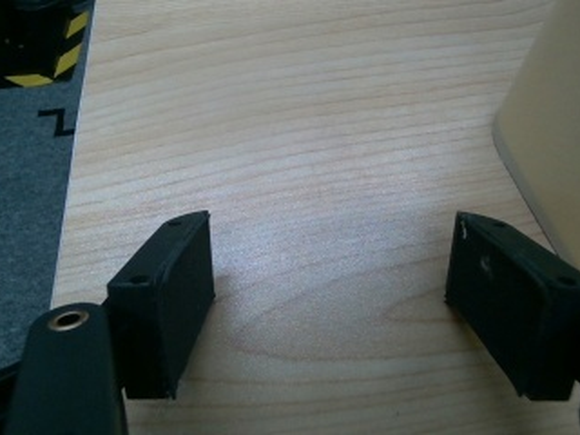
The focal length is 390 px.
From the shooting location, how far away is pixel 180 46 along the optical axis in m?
0.16

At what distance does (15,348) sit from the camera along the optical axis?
2.308 ft

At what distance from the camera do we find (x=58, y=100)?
1002 mm

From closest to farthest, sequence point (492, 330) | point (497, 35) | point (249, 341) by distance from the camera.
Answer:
point (492, 330), point (249, 341), point (497, 35)

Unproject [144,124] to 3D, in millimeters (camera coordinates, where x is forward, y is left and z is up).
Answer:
(137, 51, 32)

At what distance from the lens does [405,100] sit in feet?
0.46

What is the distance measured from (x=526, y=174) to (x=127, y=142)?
0.13 m

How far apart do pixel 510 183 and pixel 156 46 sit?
0.461 ft

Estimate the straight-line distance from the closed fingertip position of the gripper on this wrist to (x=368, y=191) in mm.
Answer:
23

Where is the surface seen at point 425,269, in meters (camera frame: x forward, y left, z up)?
(0.109, -0.038, -0.014)

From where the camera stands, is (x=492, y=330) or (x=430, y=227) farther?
(x=430, y=227)

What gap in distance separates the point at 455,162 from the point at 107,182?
112mm

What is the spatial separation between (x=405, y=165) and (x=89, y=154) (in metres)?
0.10

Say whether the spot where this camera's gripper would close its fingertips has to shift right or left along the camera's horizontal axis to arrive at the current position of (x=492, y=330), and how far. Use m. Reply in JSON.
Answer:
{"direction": "right", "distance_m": 0.029}

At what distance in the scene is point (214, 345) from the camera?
9.8cm

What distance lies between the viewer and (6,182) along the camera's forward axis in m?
0.88

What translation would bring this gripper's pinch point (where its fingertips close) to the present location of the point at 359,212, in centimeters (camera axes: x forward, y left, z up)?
(0.5, -1.1, 0.9)

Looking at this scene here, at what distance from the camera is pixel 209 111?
5.49 inches

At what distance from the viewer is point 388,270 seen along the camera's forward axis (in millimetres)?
109

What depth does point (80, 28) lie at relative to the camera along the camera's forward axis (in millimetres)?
1105

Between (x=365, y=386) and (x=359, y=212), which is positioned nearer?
(x=365, y=386)

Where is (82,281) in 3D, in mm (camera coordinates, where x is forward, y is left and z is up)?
(107, 57, -18)

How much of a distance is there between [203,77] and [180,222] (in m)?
0.08

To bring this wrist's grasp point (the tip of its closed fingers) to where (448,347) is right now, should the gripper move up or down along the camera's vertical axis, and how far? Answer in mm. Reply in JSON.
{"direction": "down", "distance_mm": 25}

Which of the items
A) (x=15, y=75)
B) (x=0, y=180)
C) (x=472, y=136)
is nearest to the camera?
(x=472, y=136)

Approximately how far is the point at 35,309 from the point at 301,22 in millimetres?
791

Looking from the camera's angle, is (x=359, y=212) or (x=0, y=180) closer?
(x=359, y=212)
